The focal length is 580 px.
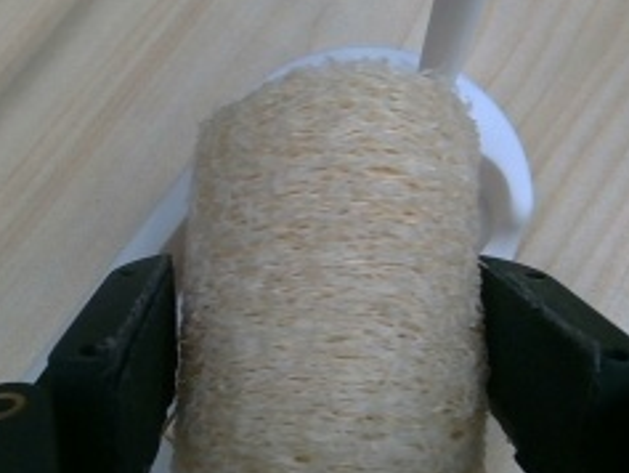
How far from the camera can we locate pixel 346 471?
2.38 inches

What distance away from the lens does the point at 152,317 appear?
0.077 meters

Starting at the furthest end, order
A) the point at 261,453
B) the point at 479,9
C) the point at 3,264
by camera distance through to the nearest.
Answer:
the point at 3,264
the point at 479,9
the point at 261,453

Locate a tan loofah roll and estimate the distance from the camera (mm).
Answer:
[335, 330], 64 mm

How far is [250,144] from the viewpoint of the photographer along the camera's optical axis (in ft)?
0.238

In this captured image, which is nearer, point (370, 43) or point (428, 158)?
point (428, 158)

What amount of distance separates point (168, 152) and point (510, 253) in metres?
0.081

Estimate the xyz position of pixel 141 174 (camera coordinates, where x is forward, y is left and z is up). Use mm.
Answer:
(136, 41, 15)

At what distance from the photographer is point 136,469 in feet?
0.224

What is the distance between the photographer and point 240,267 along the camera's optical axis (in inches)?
2.70

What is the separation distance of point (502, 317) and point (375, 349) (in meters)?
0.027

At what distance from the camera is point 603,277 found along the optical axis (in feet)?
0.416

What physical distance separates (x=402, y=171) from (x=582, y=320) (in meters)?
0.029

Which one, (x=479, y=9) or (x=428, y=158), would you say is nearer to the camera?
(x=428, y=158)

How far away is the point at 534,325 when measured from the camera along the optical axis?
3.00 inches

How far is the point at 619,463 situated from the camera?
6.8 centimetres

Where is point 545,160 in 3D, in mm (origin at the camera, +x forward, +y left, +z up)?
(134, -52, 17)

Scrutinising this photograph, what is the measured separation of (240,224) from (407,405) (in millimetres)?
29
